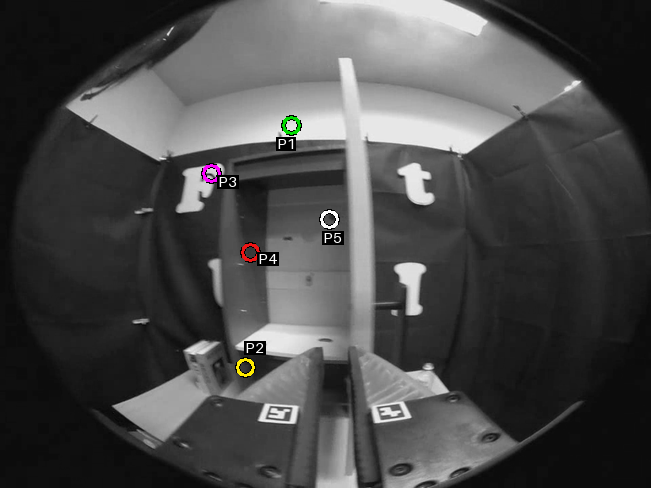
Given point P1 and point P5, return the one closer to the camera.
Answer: Point P5.
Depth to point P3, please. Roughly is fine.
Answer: About 104cm.
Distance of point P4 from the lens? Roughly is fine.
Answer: About 71cm.
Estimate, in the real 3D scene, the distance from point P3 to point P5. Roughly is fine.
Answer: About 75cm.
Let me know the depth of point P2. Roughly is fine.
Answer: About 57cm.
